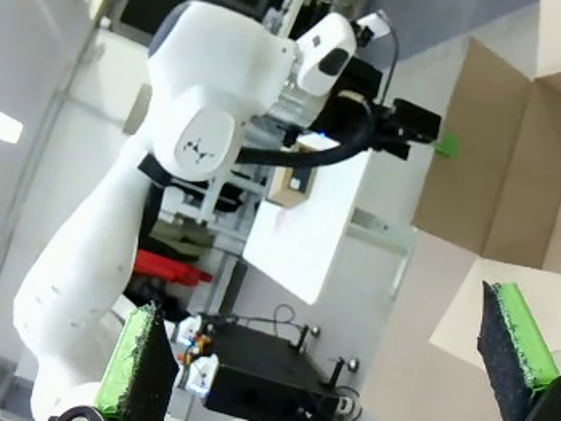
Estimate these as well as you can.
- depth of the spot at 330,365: 3.09 m
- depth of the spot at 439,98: 2.95 m
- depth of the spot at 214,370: 2.51 m
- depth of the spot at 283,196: 2.06 m
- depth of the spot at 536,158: 0.71 m
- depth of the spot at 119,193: 0.62 m
